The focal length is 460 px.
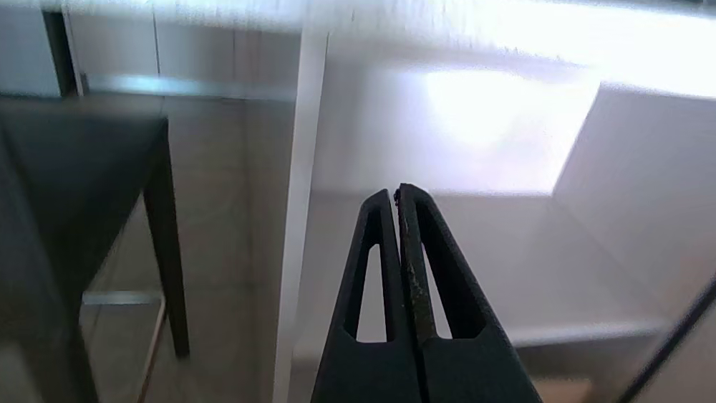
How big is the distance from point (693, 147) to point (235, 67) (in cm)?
184.3

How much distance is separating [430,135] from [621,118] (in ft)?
1.00

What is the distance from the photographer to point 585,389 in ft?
2.21

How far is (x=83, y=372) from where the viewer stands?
0.44 m

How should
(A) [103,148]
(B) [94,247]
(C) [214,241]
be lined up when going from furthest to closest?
(C) [214,241] > (A) [103,148] > (B) [94,247]

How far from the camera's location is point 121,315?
1.05m

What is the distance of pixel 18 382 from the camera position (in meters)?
0.88

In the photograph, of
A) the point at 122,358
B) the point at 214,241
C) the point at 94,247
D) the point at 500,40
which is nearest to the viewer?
the point at 500,40

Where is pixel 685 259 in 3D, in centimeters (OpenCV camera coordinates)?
(45.6, 8.1, 62.3)

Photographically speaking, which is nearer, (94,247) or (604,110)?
(94,247)

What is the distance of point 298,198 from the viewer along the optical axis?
37.2 cm

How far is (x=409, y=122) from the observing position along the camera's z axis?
73.1 cm

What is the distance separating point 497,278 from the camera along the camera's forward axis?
644 millimetres

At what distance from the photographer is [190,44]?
6.500 feet

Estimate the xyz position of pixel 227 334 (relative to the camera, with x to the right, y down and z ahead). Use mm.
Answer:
(-301, 306, 1046)

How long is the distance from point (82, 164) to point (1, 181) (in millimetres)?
260

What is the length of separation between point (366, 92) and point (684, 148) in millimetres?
453

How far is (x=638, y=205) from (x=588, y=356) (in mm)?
280

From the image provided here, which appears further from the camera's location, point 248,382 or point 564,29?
point 248,382

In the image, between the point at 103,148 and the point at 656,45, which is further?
the point at 103,148

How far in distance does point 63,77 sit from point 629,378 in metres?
2.15

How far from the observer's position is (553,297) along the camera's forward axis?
0.63 meters

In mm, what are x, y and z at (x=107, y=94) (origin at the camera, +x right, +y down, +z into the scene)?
(-1080, -461, 1994)
